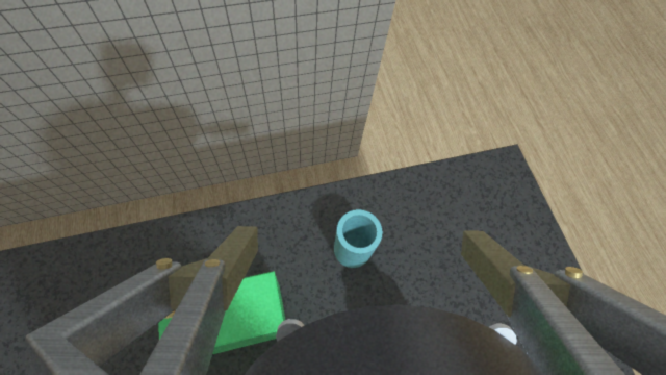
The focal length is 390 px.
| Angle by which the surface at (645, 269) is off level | 0 deg |
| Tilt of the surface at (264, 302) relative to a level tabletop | 0 deg |
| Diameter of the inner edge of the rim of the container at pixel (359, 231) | 2.6 centimetres |
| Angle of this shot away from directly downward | 25 deg |
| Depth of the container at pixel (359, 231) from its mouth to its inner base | 4.7 centimetres |
